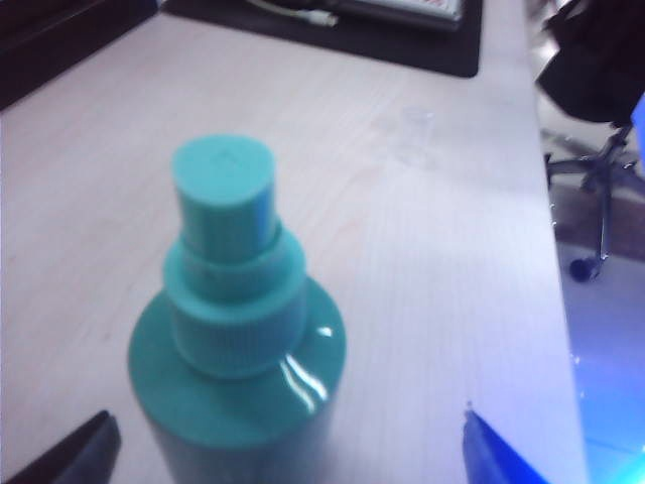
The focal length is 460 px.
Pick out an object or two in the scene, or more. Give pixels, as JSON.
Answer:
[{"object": "sprayer", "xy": [237, 378]}]

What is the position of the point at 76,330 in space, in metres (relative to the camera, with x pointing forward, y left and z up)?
(0.172, 0.095, -0.033)

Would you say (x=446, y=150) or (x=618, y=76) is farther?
(x=618, y=76)

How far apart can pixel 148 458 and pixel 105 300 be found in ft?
0.224

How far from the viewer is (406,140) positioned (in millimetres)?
279

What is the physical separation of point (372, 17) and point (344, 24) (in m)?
0.024

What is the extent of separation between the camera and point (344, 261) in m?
0.204

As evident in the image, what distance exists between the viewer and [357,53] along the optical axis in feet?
1.161

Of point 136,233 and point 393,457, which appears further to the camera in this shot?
point 136,233

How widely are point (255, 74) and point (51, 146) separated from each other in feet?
0.460

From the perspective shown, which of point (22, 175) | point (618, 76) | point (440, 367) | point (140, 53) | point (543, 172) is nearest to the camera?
point (440, 367)

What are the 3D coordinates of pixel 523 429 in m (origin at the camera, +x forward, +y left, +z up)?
(0.157, -0.065, -0.063)

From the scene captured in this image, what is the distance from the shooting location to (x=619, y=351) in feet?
3.497

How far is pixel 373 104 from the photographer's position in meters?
0.306

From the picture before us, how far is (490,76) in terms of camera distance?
0.347 m

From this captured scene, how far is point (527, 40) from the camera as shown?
0.398 meters

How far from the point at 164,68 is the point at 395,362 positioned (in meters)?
0.266

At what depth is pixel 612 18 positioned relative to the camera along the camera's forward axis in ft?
3.134
